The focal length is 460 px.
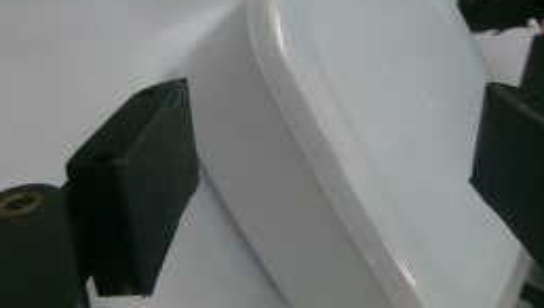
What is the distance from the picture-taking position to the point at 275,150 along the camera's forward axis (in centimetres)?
13.0

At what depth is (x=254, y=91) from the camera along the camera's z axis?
0.402ft

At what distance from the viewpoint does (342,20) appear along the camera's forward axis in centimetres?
12.6

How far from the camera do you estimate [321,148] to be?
4.46 inches

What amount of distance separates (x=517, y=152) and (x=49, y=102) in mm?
123

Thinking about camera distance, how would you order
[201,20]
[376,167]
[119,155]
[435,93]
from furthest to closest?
[201,20]
[435,93]
[376,167]
[119,155]

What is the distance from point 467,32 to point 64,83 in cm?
15.1

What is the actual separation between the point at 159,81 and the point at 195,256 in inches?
2.38

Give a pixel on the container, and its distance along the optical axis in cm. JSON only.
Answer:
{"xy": [365, 136], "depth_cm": 12.0}

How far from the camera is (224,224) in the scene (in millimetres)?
163

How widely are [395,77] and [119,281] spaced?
0.096 meters

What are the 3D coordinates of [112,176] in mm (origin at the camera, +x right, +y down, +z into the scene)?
(-25, 3, 74)

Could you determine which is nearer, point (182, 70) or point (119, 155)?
point (119, 155)

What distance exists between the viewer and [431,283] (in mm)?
120

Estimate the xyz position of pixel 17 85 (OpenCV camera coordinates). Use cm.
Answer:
(-7.0, -1.9, 13.1)

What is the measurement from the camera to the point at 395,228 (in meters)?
0.117

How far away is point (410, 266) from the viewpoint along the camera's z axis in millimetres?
116

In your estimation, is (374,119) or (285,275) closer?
(374,119)
